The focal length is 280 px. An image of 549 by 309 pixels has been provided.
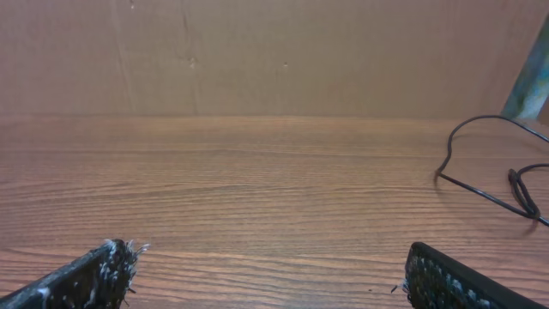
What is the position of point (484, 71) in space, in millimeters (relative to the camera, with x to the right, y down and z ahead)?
(433, -166, 562)

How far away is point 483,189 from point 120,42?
26.98 inches

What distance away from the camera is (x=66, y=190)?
394 millimetres

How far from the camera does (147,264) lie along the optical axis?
0.942 ft

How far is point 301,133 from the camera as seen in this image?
1.790ft

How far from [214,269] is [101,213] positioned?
0.589 feet

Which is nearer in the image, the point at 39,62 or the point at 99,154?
the point at 99,154

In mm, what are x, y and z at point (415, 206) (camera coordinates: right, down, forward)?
(188, 70, 363)

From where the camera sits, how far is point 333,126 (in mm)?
573

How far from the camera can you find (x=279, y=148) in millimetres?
498

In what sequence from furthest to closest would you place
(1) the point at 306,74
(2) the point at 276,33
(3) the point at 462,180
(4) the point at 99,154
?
(1) the point at 306,74 → (2) the point at 276,33 → (4) the point at 99,154 → (3) the point at 462,180

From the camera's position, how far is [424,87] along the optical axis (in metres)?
0.582

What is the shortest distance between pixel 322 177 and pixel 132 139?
14.30 inches

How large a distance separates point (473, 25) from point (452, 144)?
23.1 centimetres

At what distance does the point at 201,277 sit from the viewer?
27.4 centimetres

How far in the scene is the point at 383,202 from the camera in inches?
14.50

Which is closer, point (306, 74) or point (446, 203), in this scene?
point (446, 203)
